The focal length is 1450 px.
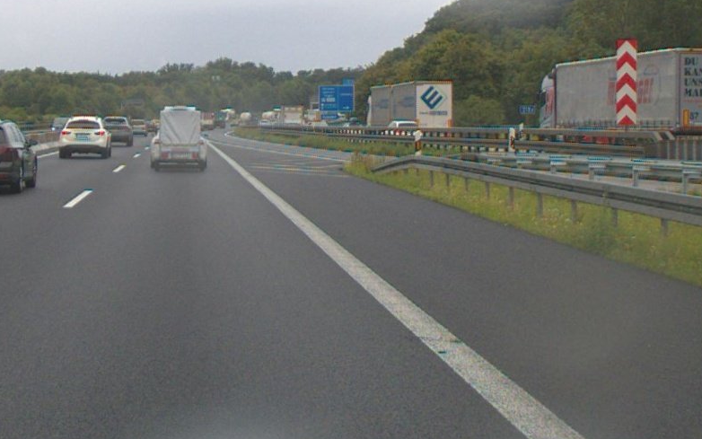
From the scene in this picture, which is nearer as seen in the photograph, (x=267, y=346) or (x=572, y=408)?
(x=572, y=408)

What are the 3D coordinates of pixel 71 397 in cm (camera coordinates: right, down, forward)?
(-156, 95, 805)

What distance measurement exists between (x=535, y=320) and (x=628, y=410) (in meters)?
3.47

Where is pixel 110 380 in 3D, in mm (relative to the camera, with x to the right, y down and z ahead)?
(-1450, 930, 8749)

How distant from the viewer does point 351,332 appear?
10749 millimetres

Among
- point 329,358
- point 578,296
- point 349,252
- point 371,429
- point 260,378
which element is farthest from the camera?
point 349,252

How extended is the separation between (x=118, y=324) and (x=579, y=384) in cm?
377

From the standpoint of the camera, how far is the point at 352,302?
500 inches

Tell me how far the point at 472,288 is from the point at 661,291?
1.75 meters

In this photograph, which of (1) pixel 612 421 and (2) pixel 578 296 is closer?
(1) pixel 612 421

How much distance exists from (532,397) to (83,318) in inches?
162

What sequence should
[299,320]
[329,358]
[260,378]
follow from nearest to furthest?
[260,378] < [329,358] < [299,320]

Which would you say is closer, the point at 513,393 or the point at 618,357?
the point at 513,393

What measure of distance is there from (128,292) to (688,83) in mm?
44274

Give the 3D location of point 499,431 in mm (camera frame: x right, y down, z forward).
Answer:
(736, 1008, 7459)

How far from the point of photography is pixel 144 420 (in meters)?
7.49

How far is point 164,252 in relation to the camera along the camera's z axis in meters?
17.1

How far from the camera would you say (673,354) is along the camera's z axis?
400 inches

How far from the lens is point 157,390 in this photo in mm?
8236

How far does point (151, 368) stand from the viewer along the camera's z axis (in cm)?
912

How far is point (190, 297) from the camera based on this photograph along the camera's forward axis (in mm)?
12783

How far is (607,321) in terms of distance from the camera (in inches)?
468

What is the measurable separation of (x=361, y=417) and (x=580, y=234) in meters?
12.1
